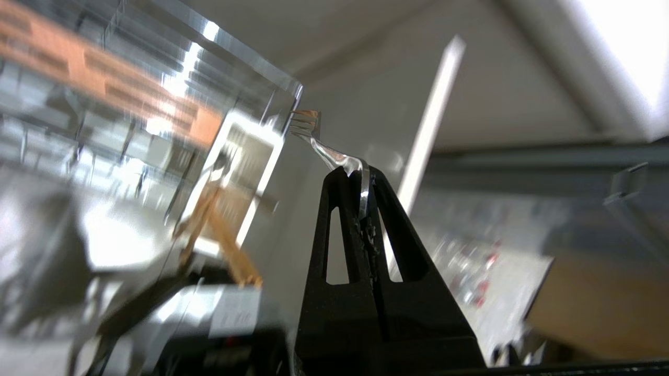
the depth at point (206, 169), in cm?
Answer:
Looks like 42.7 centimetres.
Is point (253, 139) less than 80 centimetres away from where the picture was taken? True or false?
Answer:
True
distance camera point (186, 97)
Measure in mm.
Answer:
418 millimetres or so.
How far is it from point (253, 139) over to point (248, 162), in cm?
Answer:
Just about 3.1 centimetres.
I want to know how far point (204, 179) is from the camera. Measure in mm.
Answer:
I'd estimate 424 millimetres.
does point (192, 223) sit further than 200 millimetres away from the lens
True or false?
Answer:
True
